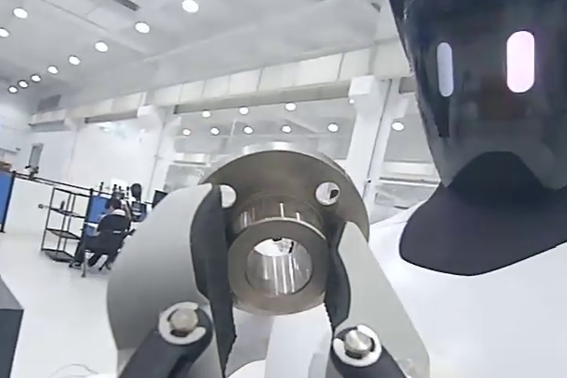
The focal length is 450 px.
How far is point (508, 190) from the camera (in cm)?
32.6
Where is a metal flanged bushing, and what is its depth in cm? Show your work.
Pixel: (293, 202)
Endpoints: (273, 146), (312, 306)
Apparent size = sqrt((312 - 273)^2 + (306 - 146)^2) = 165 px
Physical size: about 5.0 cm
Depth = focal length * physical size / apparent size = 450 * 5.0 / 165 = 13.6 cm
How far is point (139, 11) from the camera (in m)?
6.679
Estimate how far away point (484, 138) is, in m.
0.318
